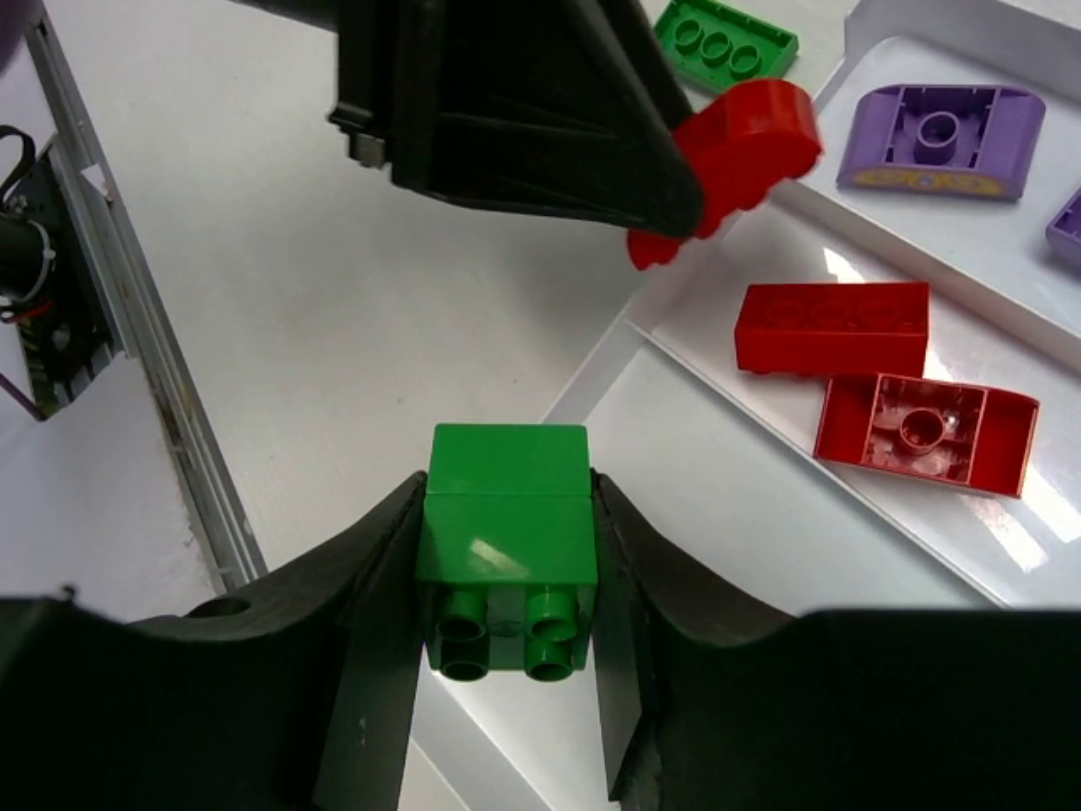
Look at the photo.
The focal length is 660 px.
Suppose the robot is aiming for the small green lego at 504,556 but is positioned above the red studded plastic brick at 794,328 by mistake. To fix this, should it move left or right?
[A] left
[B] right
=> A
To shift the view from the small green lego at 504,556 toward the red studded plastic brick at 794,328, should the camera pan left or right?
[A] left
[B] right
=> B
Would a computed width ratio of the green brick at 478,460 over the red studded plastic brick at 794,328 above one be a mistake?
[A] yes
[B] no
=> A
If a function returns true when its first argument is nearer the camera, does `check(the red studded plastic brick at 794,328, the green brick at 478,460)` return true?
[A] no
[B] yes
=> A
